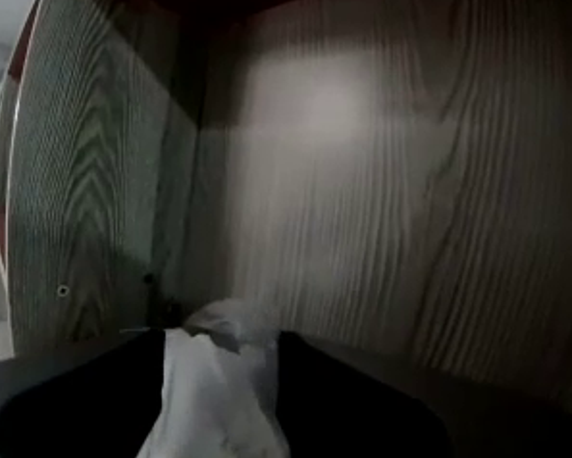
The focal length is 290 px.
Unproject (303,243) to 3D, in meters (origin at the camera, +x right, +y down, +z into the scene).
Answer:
(0.011, 0.009, 0.179)

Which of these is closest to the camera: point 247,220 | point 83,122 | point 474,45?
point 474,45

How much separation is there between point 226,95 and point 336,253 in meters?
0.141

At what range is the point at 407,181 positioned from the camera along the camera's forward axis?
0.476 feet

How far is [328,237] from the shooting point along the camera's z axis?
0.171 m

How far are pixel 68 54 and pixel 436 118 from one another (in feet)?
0.689

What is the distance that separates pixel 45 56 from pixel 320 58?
168 mm

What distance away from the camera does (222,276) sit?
21.6cm

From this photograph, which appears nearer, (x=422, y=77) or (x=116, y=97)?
(x=422, y=77)

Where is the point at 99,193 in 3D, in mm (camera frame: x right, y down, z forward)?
(-121, -21, 164)

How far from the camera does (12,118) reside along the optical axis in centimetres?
28.6

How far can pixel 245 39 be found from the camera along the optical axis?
190mm

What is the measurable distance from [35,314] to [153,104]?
165 millimetres

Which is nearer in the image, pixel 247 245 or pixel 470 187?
pixel 470 187

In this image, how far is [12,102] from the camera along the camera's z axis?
0.280 m

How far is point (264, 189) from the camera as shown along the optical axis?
19.2 centimetres

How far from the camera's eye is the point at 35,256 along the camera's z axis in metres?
0.136

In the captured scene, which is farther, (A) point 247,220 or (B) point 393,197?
(A) point 247,220

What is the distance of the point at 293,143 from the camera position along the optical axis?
0.178m

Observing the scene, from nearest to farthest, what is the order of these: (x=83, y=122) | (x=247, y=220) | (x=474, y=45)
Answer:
(x=474, y=45) < (x=83, y=122) < (x=247, y=220)

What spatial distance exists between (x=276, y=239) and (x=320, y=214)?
0.115 ft

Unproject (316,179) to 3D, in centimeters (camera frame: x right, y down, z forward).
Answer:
(1.8, -2.9, 17.2)

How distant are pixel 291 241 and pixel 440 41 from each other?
13.9 cm
